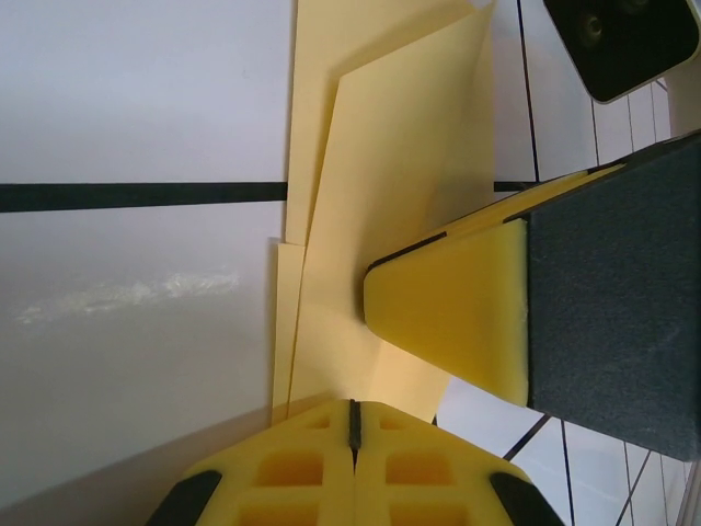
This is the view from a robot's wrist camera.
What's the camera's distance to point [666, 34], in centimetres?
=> 10.4 cm.
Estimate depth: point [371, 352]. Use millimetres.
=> 110 mm.
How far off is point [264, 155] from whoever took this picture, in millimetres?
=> 90 mm.
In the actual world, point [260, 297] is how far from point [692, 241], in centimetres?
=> 7.7 cm.
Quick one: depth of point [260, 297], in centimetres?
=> 8.8 cm.
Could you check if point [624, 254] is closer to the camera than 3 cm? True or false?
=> False.
